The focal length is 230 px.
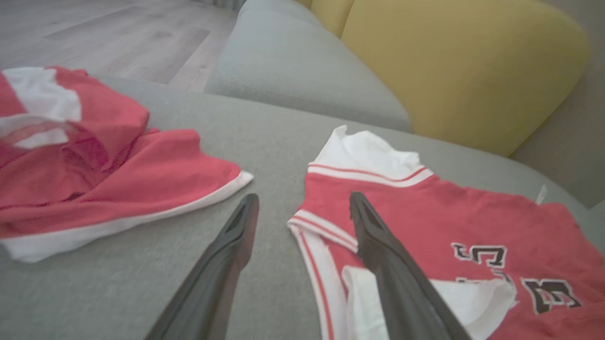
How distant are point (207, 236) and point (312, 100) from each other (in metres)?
0.453

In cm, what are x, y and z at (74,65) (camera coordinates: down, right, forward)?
(-52.4, -103.8, 99.0)

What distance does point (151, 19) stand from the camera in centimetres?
177.8

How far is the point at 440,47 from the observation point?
638 mm

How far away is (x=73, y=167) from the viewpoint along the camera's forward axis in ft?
0.508

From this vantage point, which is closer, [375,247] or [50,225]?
[375,247]

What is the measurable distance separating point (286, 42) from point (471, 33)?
20.39 inches

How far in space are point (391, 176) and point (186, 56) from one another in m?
1.601

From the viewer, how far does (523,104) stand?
1.820 ft

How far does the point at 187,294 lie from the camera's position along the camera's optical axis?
6.0cm

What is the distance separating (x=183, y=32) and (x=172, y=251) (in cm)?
214.4

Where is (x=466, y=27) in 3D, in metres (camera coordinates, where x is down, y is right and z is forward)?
(-0.394, 0.419, 0.568)

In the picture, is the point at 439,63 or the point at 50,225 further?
the point at 439,63

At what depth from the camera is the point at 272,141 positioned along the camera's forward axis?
0.939 ft

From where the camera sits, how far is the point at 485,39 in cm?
51.8

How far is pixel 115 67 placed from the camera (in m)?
1.071

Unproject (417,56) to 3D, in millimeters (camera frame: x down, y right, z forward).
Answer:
(-397, 364, 724)

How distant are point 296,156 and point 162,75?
1.219 meters

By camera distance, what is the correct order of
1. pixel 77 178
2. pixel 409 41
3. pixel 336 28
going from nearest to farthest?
pixel 77 178, pixel 409 41, pixel 336 28

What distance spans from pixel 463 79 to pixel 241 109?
1.829ft

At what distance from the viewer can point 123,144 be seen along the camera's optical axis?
0.565ft

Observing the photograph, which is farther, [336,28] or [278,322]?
[336,28]

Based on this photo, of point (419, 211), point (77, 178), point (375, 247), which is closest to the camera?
point (375, 247)
